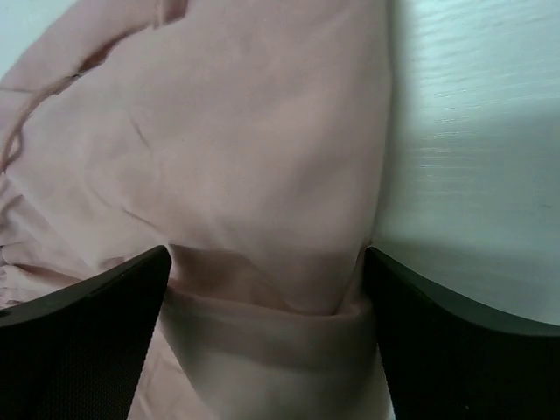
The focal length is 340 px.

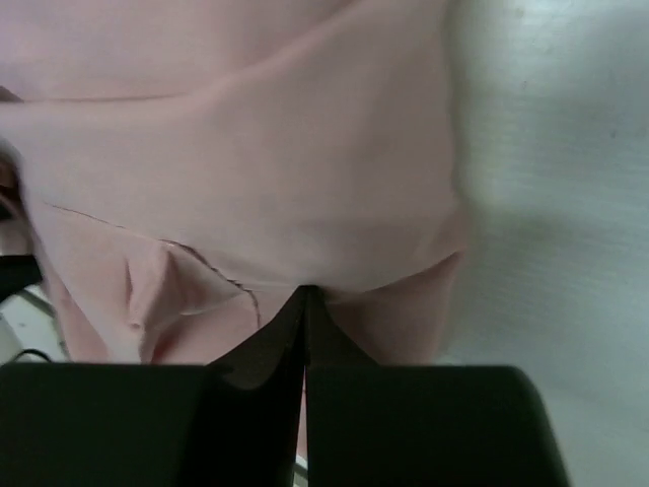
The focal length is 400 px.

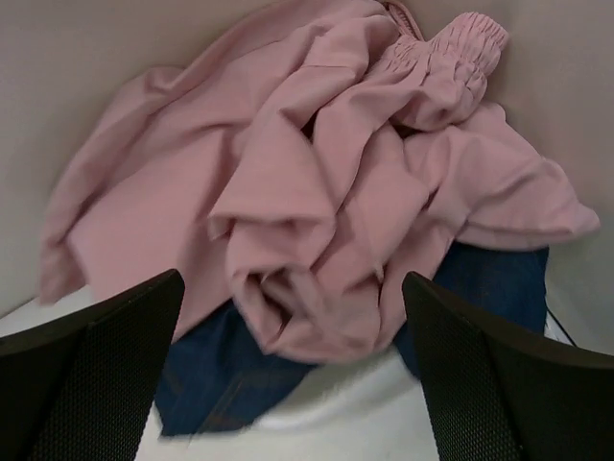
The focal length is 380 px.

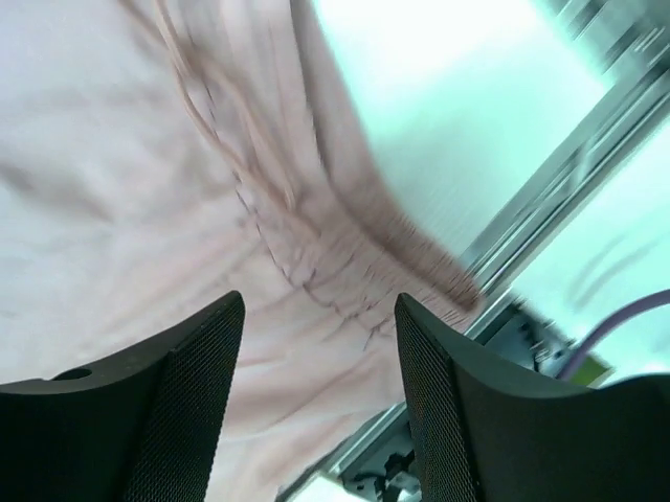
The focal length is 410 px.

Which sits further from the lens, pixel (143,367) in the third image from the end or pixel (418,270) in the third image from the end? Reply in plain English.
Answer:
Pixel (418,270) in the third image from the end, by depth.
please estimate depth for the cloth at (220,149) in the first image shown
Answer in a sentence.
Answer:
It's 15.1 cm away.
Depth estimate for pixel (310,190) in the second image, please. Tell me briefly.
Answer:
Somewhere near 14.0 cm.
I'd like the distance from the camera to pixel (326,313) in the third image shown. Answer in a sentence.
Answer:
Its depth is about 25.0 cm.
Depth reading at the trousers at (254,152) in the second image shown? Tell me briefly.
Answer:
Roughly 14.7 cm from the viewpoint.
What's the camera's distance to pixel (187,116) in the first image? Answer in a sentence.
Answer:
Its depth is about 15.8 cm.
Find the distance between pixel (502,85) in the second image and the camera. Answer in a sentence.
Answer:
It's about 10.2 cm away.
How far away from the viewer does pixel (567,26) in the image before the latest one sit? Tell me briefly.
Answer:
Roughly 21.8 cm.
